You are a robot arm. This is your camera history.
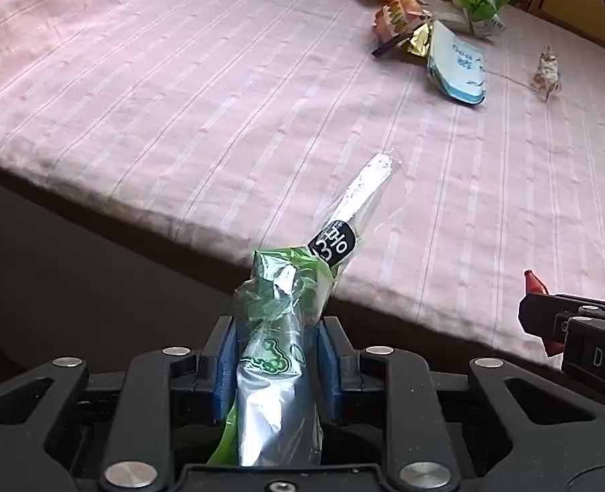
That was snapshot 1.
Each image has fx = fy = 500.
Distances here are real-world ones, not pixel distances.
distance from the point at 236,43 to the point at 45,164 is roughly 19 cm
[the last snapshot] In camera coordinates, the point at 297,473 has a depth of 6 cm.
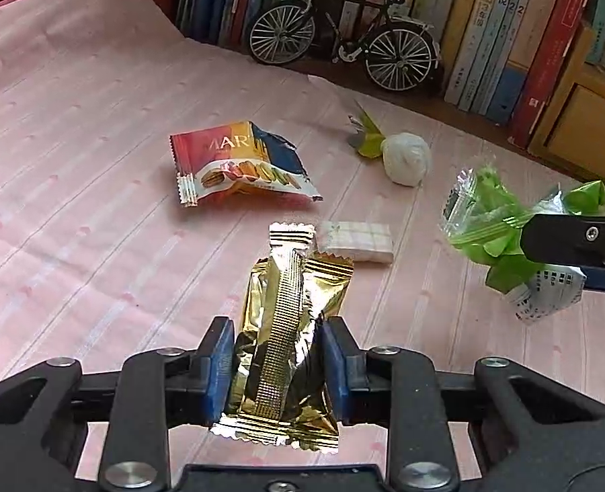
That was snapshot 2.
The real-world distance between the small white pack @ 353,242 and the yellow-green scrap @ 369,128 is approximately 12 cm.
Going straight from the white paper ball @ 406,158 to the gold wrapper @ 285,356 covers 23 cm.
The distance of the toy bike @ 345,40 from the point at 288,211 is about 22 cm.
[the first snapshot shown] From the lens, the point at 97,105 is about 31 cm away.
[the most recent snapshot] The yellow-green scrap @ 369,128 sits 35 cm from the camera.
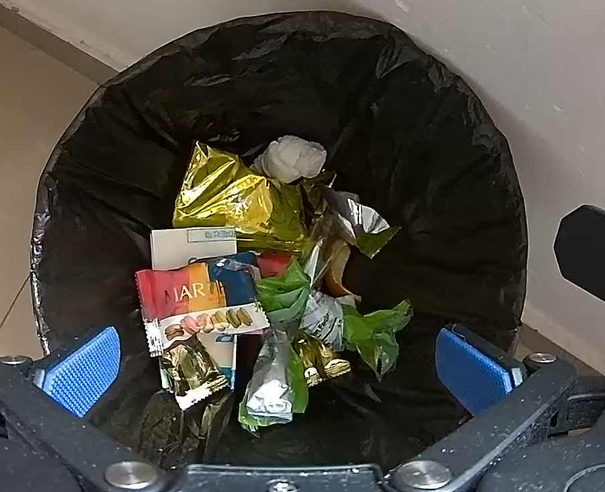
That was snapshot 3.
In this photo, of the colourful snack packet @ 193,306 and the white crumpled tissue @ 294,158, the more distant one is the white crumpled tissue.
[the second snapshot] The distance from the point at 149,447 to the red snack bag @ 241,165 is 22 cm.
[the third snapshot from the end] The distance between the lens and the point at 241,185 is 28 cm.
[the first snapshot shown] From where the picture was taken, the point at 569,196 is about 34 cm away.
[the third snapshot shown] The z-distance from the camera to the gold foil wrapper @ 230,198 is 37 cm.
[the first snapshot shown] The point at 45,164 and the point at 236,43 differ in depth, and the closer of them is the point at 45,164.
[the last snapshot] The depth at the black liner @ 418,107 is 32 cm.
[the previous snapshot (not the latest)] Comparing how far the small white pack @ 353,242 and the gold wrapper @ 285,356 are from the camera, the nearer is the gold wrapper.
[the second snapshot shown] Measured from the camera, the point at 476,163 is 38 cm away.
